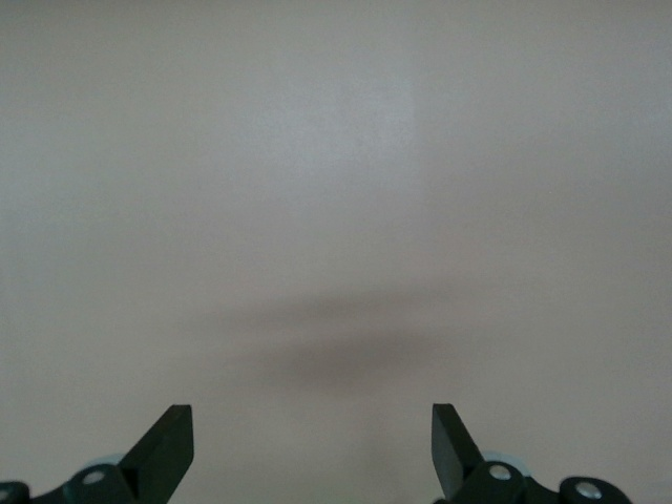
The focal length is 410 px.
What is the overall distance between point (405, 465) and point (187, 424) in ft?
1.90

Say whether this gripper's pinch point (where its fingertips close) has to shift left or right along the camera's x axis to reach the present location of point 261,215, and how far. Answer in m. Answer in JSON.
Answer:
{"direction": "left", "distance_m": 0.101}

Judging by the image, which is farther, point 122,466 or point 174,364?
point 174,364

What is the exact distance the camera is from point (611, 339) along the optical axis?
61.2 cm

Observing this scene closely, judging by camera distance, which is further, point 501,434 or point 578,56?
point 501,434

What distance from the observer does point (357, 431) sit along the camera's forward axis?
0.63 meters

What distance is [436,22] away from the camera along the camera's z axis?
1.795 feet

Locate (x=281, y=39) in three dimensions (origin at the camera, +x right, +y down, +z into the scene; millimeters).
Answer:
(-78, -296, 550)

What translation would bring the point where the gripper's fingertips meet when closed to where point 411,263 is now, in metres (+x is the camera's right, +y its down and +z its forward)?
(0.115, -0.053, 0.431)

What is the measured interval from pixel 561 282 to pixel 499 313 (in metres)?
0.10

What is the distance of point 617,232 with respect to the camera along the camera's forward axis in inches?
23.18

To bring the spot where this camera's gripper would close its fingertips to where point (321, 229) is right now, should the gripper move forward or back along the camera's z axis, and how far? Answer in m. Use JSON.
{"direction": "forward", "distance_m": 0.424}

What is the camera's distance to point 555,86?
560mm

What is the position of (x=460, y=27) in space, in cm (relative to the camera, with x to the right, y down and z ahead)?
(16.5, -31.1, 54.8)

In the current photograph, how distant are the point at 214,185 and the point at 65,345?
0.34m

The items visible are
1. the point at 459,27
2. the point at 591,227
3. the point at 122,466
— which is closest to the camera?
the point at 122,466

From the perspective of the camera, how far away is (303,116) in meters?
0.56

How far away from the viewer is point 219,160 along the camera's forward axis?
1.883 ft

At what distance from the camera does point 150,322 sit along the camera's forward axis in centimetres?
60.8

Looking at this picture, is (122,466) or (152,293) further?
(152,293)

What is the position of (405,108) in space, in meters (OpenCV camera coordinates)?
(0.092, -0.205, 0.564)

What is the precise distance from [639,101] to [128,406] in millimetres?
874

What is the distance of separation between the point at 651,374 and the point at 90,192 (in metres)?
0.88

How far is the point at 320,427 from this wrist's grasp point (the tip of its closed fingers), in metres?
0.51

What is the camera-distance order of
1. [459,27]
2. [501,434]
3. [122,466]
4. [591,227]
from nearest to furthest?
[122,466], [459,27], [591,227], [501,434]

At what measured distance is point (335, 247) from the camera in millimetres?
592

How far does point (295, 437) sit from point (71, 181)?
1.657 ft
